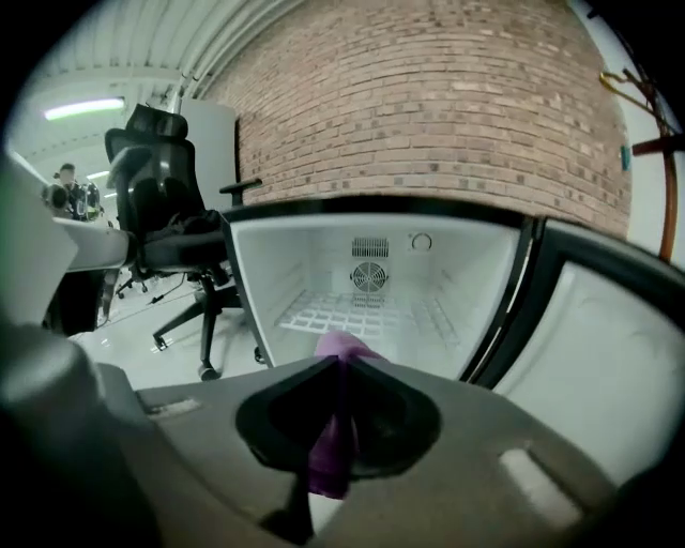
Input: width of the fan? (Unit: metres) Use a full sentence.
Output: The fan is approximately 0.083 metres in width.
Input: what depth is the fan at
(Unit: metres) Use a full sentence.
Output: Relative to the camera, the fan sits at a depth of 0.406 metres.
